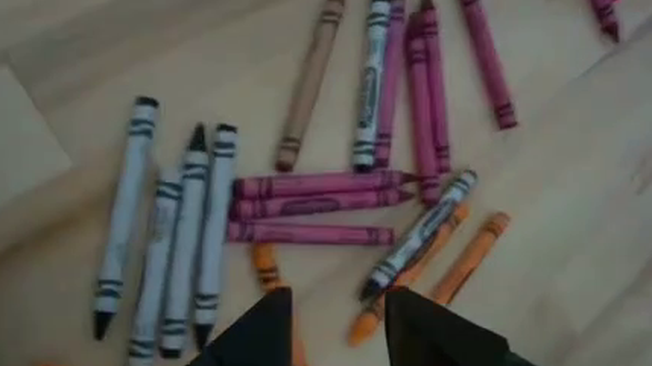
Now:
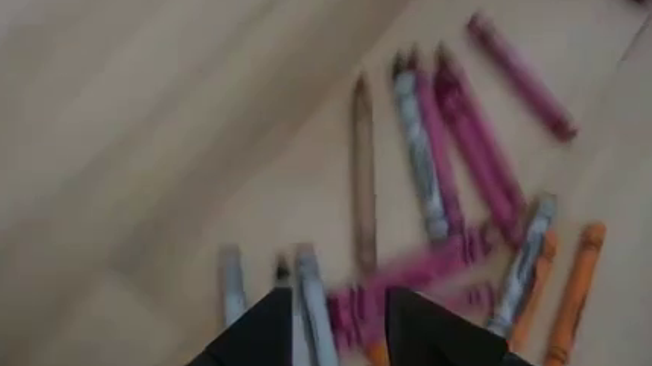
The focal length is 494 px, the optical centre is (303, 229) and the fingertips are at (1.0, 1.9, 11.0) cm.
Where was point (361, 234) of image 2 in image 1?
[288, 133]
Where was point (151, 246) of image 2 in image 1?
[62, 60]
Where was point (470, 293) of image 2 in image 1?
[371, 232]
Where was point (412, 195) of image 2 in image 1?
[351, 115]
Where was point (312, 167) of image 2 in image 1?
[263, 50]
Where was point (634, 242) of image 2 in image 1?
[527, 243]
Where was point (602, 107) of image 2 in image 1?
[547, 112]
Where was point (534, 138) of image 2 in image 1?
[476, 115]
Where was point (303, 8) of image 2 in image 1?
out of view
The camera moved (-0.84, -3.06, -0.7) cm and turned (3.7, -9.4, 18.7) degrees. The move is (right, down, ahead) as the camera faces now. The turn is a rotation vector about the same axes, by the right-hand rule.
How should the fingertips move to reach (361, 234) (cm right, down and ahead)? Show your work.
Same point in image 1: (288, 133)
Lens distortion: small
Corrected for the turn = (288, 133) rotated by (-3.7, 9.4, -18.7) degrees = (343, 162)
Disparity in y = 162 - 234 = -72 px
Pixels from centre = 162 - 229 = -67 px
Depth = (focal length * move down - pixels from centre * move ahead) / disparity = (494 * (-3.06) - (-67) * (-0.7)) / (-72) = (-1511.64 - 46.9) / (-72) = -1558.54 / (-72) = 21.6 cm
Right of the camera = (x - centre x) * depth / focal length = (361 - 303) * 21.6 / 494 = 2.5 cm
Down from the camera = (y - centre y) * depth / focal length = (234 - 229) * 21.6 / 494 = 0.2 cm
From the fingertips = (right, down, depth) - fingertips = (2.5, 0.2, 21.6) - (1.0, 1.9, 11.0) = (1.5, -1.7, 10.6) cm
Is that point where the fingertips would close? no
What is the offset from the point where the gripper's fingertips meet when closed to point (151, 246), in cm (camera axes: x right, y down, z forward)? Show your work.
Same point in image 1: (62, 60)
Lens distortion: small
Corrected for the turn = (62, 60) rotated by (-3.7, 9.4, -18.7) degrees = (125, 171)
Disparity in y = 171 - 246 = -75 px
Pixels from centre = 171 - 229 = -58 px
Depth = (focal length * move down - pixels from centre * move ahead) / disparity = (494 * (-3.06) - (-58) * (-0.7)) / (-75) = (-1511.64 - 40.6) / (-75) = -1552.24 / (-75) = 20.7 cm
Right of the camera = (x - centre x) * depth / focal length = (151 - 303) * 20.7 / 494 = -6.4 cm
Down from the camera = (y - centre y) * depth / focal length = (246 - 229) * 20.7 / 494 = 0.7 cm
From the fingertips = (right, down, depth) - fingertips = (-6.4, 0.7, 20.7) - (1.0, 1.9, 11.0) = (-7.4, -1.2, 9.7) cm
Is that point where the fingertips would close? no
